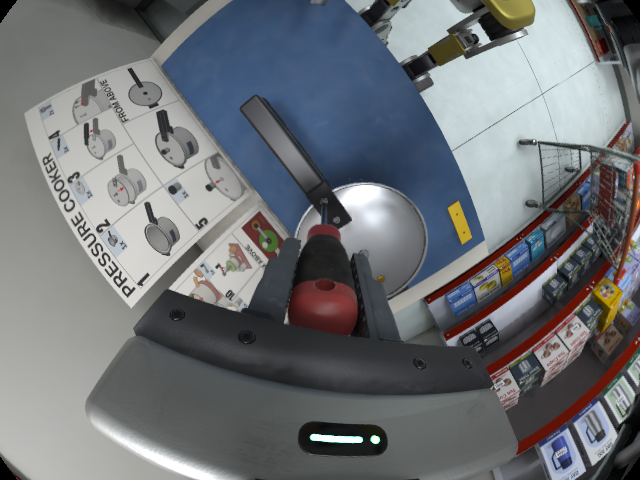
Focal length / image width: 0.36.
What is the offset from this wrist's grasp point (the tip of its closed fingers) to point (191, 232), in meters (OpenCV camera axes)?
(-0.205, -0.024, 0.177)

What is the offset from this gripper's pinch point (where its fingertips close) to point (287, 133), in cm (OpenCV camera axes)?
(-4.1, -13.8, 10.1)

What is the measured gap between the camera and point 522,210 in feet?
4.15

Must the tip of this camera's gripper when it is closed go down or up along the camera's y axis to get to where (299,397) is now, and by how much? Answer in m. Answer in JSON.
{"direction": "down", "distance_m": 0.022}

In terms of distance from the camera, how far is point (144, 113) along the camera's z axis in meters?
0.29

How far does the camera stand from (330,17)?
281mm

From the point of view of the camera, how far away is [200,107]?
0.35m

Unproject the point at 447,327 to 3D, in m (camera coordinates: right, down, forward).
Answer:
(1.000, 0.686, 1.550)

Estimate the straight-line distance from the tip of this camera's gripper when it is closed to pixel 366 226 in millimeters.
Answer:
178

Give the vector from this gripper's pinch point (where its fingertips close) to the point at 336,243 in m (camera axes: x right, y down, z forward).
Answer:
(0.008, -0.010, -0.009)

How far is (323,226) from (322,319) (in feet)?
0.30

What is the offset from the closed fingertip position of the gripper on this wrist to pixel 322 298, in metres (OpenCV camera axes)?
(-0.001, 0.011, -0.059)

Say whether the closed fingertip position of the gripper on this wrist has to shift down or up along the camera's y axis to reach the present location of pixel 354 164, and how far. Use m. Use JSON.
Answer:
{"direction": "up", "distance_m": 0.148}

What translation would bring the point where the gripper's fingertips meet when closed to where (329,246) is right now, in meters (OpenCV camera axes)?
(0.003, -0.009, -0.016)

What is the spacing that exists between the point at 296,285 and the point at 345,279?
0.02 meters

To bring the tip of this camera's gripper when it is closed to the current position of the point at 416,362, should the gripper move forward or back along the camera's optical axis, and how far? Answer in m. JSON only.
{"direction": "back", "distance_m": 0.094}

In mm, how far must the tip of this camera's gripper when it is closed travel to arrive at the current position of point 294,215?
302

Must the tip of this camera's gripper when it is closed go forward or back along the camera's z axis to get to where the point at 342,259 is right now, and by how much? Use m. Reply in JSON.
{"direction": "back", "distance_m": 0.027}

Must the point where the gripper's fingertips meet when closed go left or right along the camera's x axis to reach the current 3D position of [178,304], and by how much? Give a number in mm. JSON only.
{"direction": "left", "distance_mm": 43}

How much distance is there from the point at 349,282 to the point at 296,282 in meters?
0.03
